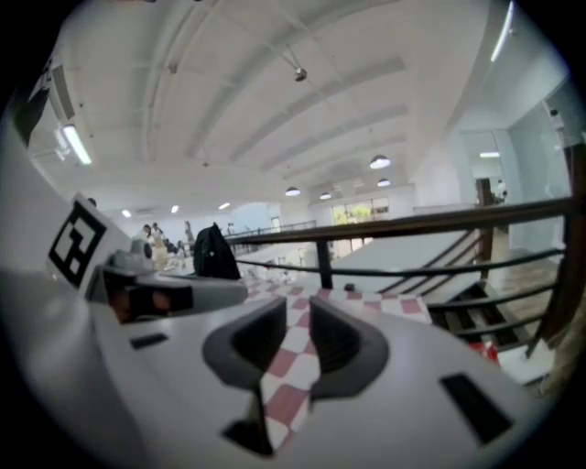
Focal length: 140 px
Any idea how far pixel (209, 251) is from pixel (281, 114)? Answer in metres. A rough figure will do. Approximately 3.6m
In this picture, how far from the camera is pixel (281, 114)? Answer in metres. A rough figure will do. Approximately 2.8m
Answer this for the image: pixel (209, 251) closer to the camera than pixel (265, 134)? Yes
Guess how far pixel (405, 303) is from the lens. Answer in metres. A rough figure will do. Approximately 0.4m
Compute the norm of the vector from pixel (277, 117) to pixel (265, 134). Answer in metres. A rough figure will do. Approximately 0.6m
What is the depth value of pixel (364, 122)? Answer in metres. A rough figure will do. Approximately 2.9m
